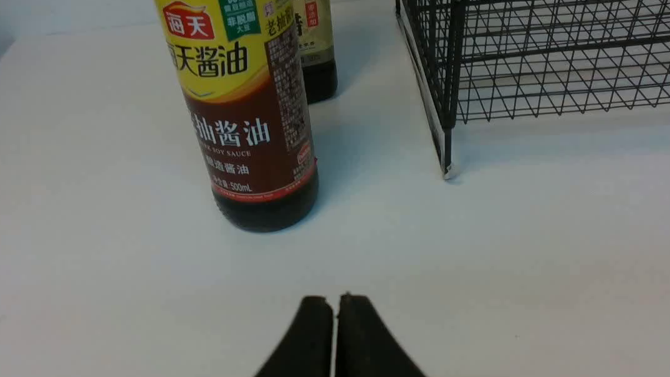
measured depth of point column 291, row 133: 305 millimetres.
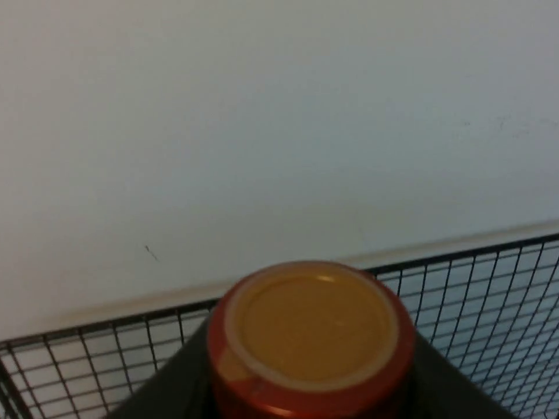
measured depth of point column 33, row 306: 268 millimetres.
